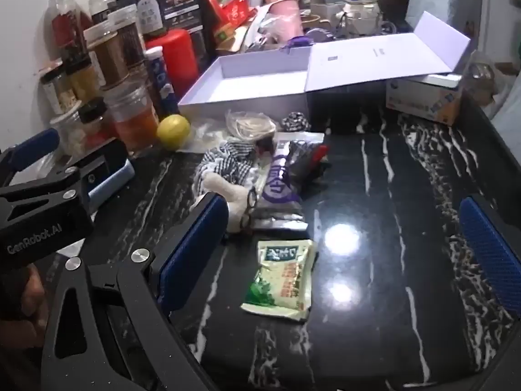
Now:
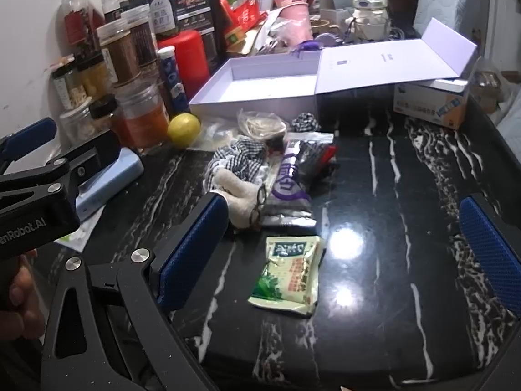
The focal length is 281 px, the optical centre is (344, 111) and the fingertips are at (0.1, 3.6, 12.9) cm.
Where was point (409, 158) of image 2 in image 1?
[403, 156]
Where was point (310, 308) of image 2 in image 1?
[303, 314]
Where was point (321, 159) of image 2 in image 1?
[312, 160]
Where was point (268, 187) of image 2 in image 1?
[258, 189]
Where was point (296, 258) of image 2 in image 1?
[288, 262]
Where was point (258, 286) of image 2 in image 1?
[250, 292]
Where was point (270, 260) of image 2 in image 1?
[262, 265]
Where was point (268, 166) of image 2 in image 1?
[258, 167]
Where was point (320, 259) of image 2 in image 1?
[313, 263]
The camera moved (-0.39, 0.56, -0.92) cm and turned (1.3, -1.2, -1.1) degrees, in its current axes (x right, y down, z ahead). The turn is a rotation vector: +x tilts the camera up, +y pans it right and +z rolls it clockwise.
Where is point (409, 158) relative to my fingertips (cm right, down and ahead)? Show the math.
Match in image 1: (403, 156)
Lens distortion: small
Without the rotation = (403, 156) rotated by (-1.3, 1.2, 1.1) degrees = (408, 164)
Disparity in y = 164 - 158 = 6 px, too small to triangulate
Depth by eye ≈ 36.9 cm
Right of the camera ≈ 8.9 cm
Down from the camera ≈ 6.3 cm
Offset = (right, down, depth) - fingertips = (8.9, 6.3, 36.9) - (0.1, 3.6, 12.9) = (8.8, 2.7, 24.0) cm
Would the fingertips close on that exact spot? no
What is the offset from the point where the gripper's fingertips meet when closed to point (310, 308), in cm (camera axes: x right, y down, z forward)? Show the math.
Match in image 1: (303, 314)
Lens distortion: too large to triangulate
Depth by eye ≈ 19.4 cm
Right of the camera ≈ -2.8 cm
Down from the camera ≈ 16.6 cm
Offset = (right, down, depth) - fingertips = (-2.8, 16.6, 19.4) - (0.1, 3.6, 12.9) = (-2.9, 13.0, 6.5) cm
Would the fingertips close on that exact spot? no
